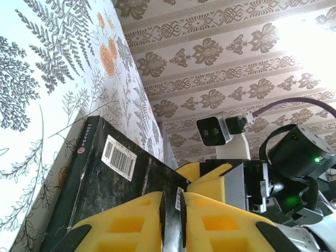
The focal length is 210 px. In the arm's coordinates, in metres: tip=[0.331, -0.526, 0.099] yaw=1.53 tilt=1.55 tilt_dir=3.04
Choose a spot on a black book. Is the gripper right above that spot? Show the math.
Black book: pixel (105, 181)
Going straight down, the gripper lands at: (22, 229)
Error right in the picture: about 0.025 m
Error up in the picture: about 0.052 m
Picture right, in the arm's axes = (cos(yaw), sin(yaw)) = (cos(1.53), sin(1.53)) = (0.041, 0.999)
Picture up, in the arm's axes = (-sin(yaw), cos(yaw)) = (-0.999, 0.041)
Move = error right * picture right + error up * picture up = 0.025 * (0.041, 0.999) + 0.052 * (-0.999, 0.041) = (-0.051, 0.027) m
Goal = tip + move = (0.331, -0.526) + (-0.051, 0.027) = (0.280, -0.499) m
Length of the move = sqrt((-0.051)^2 + 0.027^2) = 0.058 m
Lined up (within 0.02 m)? 0.058 >= 0.02, so no
